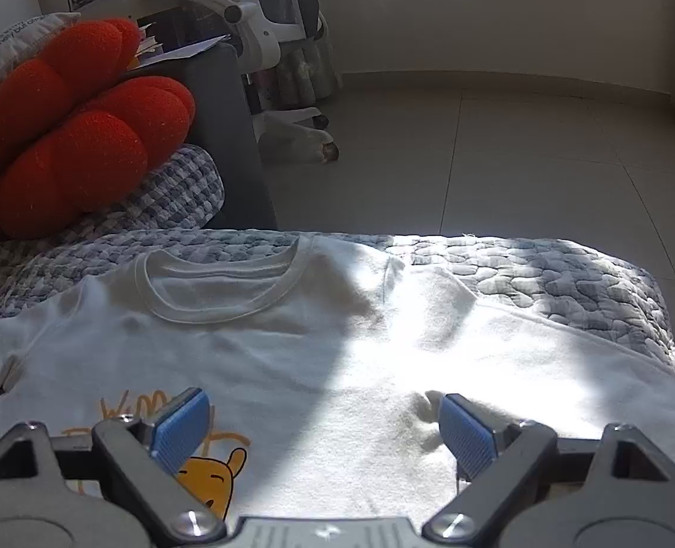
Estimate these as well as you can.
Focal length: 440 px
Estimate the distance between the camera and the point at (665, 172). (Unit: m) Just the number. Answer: 1.173
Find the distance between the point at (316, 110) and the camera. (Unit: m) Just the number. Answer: 1.684
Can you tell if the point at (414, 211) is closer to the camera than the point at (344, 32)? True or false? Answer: True
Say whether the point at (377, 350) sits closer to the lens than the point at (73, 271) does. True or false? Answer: True
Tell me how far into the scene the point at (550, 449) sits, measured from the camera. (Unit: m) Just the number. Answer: 0.076
